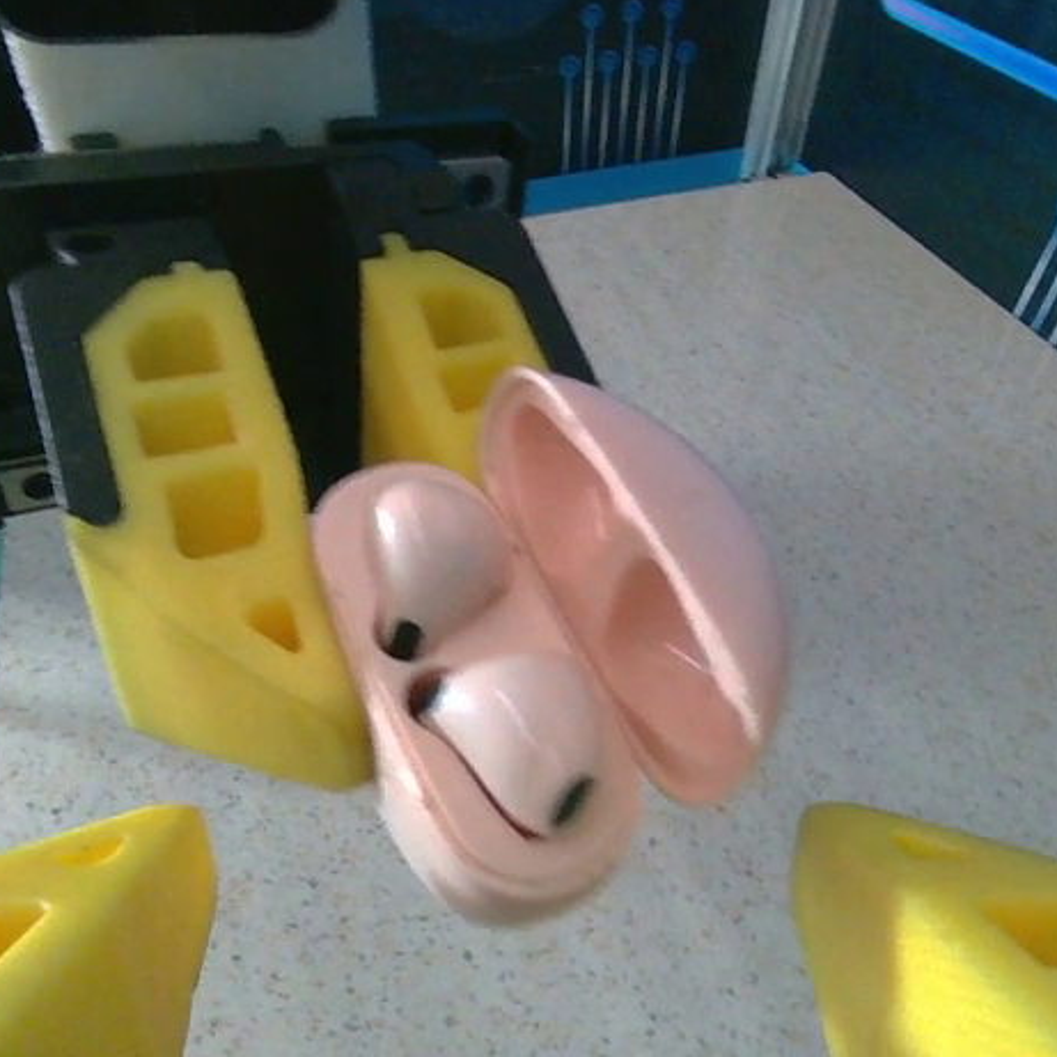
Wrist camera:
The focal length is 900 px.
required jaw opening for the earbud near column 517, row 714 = 15 mm.
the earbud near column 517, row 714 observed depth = 77 mm.
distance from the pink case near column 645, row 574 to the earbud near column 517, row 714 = 18 mm.
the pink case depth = 84 mm.
